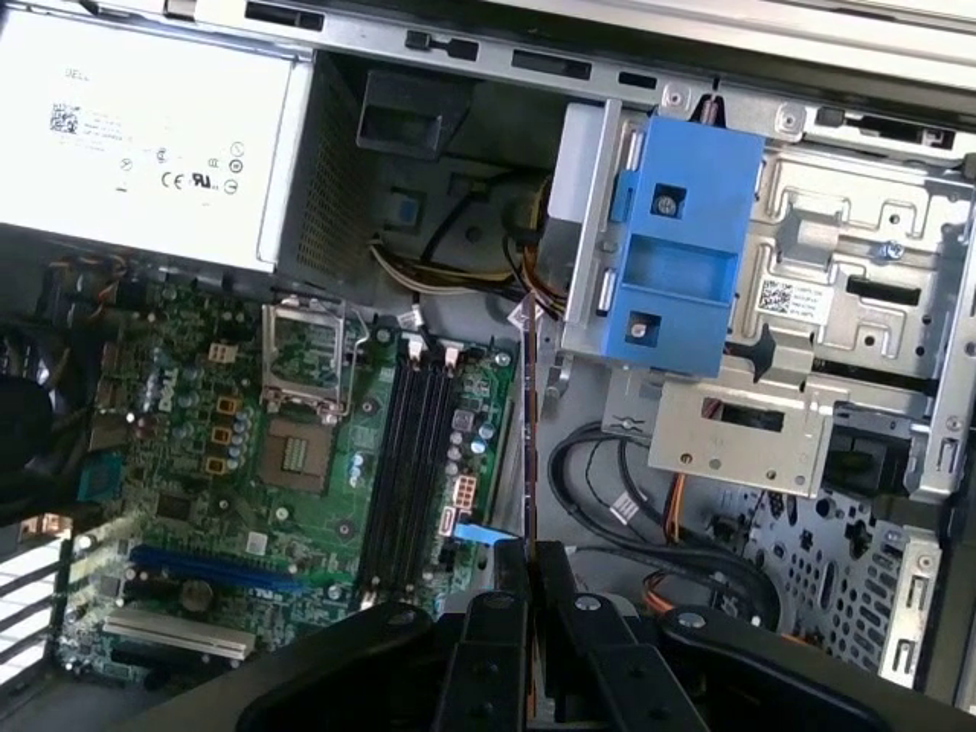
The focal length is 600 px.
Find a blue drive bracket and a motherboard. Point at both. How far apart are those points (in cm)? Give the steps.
Blue drive bracket: at (682, 205), depth ≈ 20.2 cm
Motherboard: at (293, 456), depth ≈ 36.1 cm
Gap in the image plane ≈ 21.1 cm
Depth gap = 36.1 − 20.2 = 15.9 cm
Straight-line distance = √(gap in the image plane² + depth gap²) = √(21.1² + 15.9²) = 26.4 cm
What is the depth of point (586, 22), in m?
0.196
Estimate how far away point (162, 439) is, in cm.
36.4
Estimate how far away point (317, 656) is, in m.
0.094
